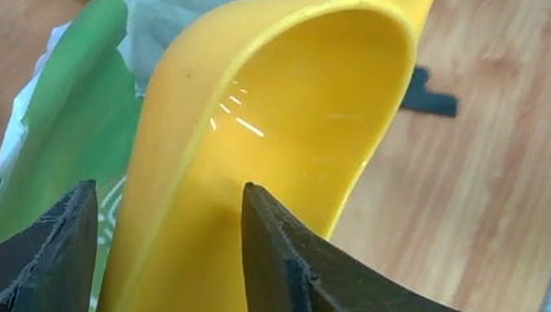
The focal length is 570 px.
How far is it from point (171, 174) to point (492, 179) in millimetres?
517

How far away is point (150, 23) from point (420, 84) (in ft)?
1.178

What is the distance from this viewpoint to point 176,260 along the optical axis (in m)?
0.138

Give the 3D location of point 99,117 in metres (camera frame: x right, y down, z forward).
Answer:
(-0.076, -0.016, 0.238)

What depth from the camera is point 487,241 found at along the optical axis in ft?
1.799

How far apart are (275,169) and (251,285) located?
0.037m

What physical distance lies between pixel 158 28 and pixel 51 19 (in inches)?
11.14

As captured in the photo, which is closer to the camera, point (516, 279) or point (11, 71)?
point (11, 71)

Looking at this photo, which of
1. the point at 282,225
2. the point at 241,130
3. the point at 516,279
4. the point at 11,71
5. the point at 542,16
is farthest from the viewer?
the point at 542,16

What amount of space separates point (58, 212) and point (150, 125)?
26mm

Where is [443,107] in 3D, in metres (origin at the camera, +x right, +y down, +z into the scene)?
(0.161, -0.049, 0.592)

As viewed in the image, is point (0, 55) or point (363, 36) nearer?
point (363, 36)

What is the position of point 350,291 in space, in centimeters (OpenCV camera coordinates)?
(1.0, 1.9, 8.6)

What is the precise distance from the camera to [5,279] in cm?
7.9

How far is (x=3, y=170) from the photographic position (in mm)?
151

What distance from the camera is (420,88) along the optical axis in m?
0.590

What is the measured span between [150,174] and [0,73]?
0.443 m

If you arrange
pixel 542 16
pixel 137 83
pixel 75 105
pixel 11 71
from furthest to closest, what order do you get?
pixel 542 16 > pixel 11 71 > pixel 137 83 > pixel 75 105

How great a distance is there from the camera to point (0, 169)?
15.1cm

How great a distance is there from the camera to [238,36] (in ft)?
0.368

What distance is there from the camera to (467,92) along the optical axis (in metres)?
0.617

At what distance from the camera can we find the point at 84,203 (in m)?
0.121

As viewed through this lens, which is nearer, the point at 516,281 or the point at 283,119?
the point at 283,119
